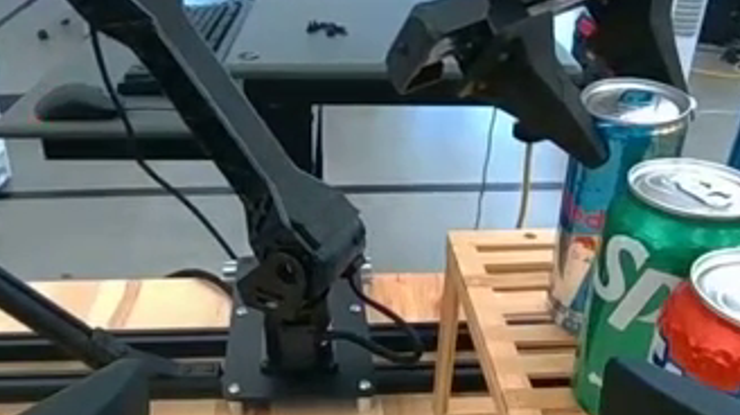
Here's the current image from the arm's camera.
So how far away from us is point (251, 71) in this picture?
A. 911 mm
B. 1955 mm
A

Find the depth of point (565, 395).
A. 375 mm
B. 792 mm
A

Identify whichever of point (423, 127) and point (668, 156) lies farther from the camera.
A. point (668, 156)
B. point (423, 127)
B

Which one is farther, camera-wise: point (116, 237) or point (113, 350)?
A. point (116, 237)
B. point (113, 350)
A

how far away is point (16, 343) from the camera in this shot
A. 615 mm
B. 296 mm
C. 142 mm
A

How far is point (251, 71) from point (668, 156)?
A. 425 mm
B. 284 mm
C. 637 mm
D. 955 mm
C

